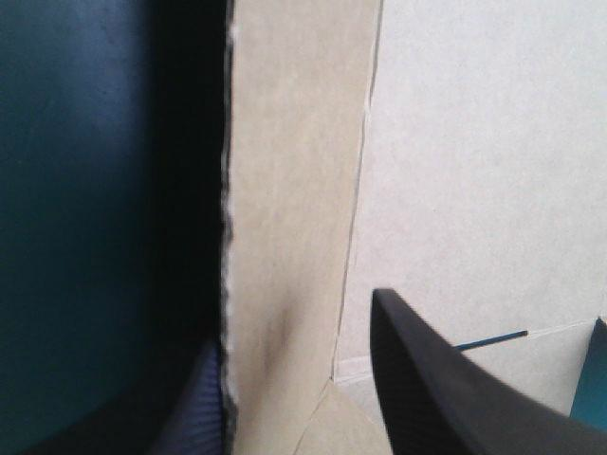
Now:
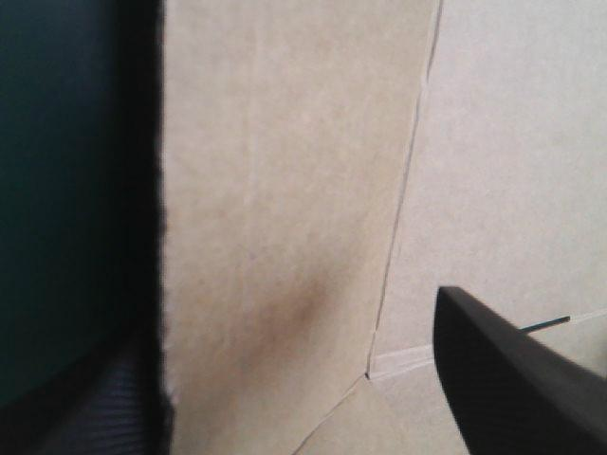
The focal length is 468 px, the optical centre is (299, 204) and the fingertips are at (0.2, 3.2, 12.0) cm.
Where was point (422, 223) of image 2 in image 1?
[375, 234]
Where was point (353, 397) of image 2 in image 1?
[326, 400]
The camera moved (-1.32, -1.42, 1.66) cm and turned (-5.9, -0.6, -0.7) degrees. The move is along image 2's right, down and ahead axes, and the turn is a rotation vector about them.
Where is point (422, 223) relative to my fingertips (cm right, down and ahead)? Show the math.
In image 1: (375, 234)
Lens distortion: small
Corrected for the turn = (375, 234) rotated by (5.9, 0.6, 0.7) degrees = (380, 187)
Parallax in x = 380 − 422 = -42 px
Pixels from centre = 380 − 299 = 81 px
Depth = (focal length × move right − pixels from centre × move ahead) / parallax = (468 × (-1.32) − 81 × 1.66) / (-42) = (-617.76 − 134.46) / (-42) = -752.22 / (-42) = 17.9 cm
Right of the camera = (x − centre x) × depth / focal length = (422 − 299) × 17.9 / 468 = 4.7 cm
Down from the camera = (y − centre y) × depth / focal length = (223 − 204) × 17.9 / 468 = 0.7 cm
From the fingertips = (right, down, depth) − fingertips = (4.7, 0.7, 17.9) − (0.2, 3.2, 12.0) = (4.5, -2.5, 5.9) cm
Between the fingers? no
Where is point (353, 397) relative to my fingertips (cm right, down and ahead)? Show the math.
In image 1: (326, 400)
Lens distortion: small
Corrected for the turn = (326, 400) rotated by (5.9, 0.6, 0.7) degrees = (328, 346)
Parallax in y = 346 − 397 = -51 px
Pixels from centre = 346 − 204 = 142 px
Depth = (focal length × move down − pixels from centre × move ahead) / parallax = (468 × (-1.42) − 142 × 1.66) / (-51) = (-664.56 − 235.72) / (-51) = -900.28 / (-51) = 17.7 cm
Right of the camera = (x − centre x) × depth / focal length = (353 − 299) × 17.7 / 468 = 2.0 cm
Down from the camera = (y − centre y) × depth / focal length = (397 − 204) × 17.7 / 468 = 7.3 cm
From the fingertips = (right, down, depth) − fingertips = (2.0, 7.3, 17.7) − (0.2, 3.2, 12.0) = (1.8, 4.1, 5.7) cm
Between the fingers? no
